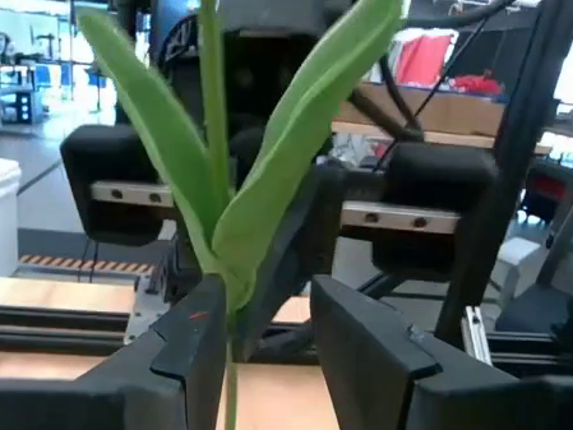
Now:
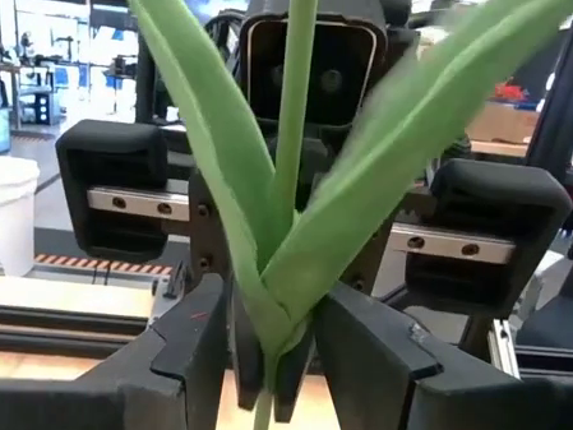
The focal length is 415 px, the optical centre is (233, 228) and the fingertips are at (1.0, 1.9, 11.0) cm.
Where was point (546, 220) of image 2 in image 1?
[481, 194]
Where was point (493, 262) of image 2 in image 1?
[441, 232]
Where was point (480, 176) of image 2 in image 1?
[419, 158]
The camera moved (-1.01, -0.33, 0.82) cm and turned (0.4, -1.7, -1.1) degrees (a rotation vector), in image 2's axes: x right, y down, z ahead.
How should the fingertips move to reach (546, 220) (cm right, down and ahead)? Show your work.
Same point in image 1: (481, 194)
Lens distortion: small
Corrected for the turn = (481, 194) rotated by (-0.4, 1.7, 1.1) degrees = (498, 201)
Shift in x = 498 - 546 = -48 px
Pixels from centre = 498 - 233 = 265 px
Depth = (focal length × move right - pixels from centre × move ahead) / shift = (415 × (-1.01) - 265 × 0.82) / (-48) = (-419.15 - 217.3) / (-48) = -636.45 / (-48) = 13.3 cm
Right of the camera ≈ 10.2 cm
Down from the camera ≈ -0.3 cm
From the fingertips = (right, down, depth) - fingertips = (10.2, -0.3, 13.3) - (1.0, 1.9, 11.0) = (9.2, -2.2, 2.3) cm
Would the fingertips close on that exact spot? no
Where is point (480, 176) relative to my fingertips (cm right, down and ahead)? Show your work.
Same point in image 1: (419, 158)
Lens distortion: small
Corrected for the turn = (419, 158) rotated by (-0.4, 1.7, 1.1) degrees = (435, 164)
Shift in x = 435 - 480 = -45 px
Pixels from centre = 435 - 233 = 202 px
Depth = (focal length × move right - pixels from centre × move ahead) / shift = (415 × (-1.01) - 202 × 0.82) / (-45) = (-419.15 - 165.64) / (-45) = -584.79 / (-45) = 13.0 cm
Right of the camera = (x - centre x) × depth / focal length = (480 - 233) × 13.0 / 415 = 7.7 cm
Down from the camera = (y - centre y) × depth / focal length = (176 - 228) × 13.0 / 415 = -1.6 cm
From the fingertips = (right, down, depth) - fingertips = (7.7, -1.6, 13.0) - (1.0, 1.9, 11.0) = (6.7, -3.5, 2.0) cm
Would the fingertips close on that exact spot? no
